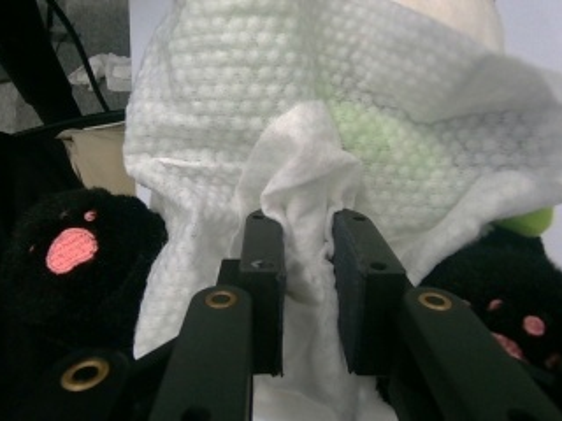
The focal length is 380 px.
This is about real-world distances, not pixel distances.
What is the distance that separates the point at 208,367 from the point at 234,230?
0.265 ft

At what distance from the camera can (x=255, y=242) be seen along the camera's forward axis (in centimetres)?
9.1

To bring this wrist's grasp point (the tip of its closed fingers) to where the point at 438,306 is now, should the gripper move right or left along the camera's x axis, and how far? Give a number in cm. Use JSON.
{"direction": "right", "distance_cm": 2.4}

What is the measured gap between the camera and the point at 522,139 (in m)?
0.131

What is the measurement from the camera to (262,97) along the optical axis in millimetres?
138

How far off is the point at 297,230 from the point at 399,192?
5.3 centimetres

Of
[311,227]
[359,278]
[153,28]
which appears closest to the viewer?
[359,278]

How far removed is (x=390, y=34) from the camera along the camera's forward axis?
0.136 m

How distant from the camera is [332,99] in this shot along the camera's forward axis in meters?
0.159

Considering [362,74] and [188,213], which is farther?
[362,74]

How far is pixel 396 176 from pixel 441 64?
0.137ft

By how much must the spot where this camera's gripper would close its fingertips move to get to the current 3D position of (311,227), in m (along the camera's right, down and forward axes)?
(0.005, -0.001, 0.003)

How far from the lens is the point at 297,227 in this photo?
115 mm

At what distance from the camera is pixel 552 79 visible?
0.117m

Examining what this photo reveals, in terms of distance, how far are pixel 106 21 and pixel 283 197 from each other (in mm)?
1412

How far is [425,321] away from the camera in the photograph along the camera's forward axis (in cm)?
6.6

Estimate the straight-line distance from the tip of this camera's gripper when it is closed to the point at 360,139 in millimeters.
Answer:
59

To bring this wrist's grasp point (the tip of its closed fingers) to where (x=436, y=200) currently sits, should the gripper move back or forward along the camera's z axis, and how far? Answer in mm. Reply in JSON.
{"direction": "forward", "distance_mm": 27}

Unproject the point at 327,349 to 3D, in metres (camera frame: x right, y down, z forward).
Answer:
(0.012, 0.036, 0.098)

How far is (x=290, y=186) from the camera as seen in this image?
113mm

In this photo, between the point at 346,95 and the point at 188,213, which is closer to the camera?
the point at 188,213

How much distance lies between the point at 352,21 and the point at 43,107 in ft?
1.717

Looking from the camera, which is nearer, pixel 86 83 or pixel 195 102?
pixel 195 102

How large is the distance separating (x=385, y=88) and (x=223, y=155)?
0.069 metres

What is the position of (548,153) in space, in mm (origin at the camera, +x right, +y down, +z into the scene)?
(88, -19, 128)

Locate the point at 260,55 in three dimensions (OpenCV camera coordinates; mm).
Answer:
(-7, -54, 133)

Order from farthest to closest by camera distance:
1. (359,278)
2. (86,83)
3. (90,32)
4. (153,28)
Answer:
(90,32), (86,83), (153,28), (359,278)
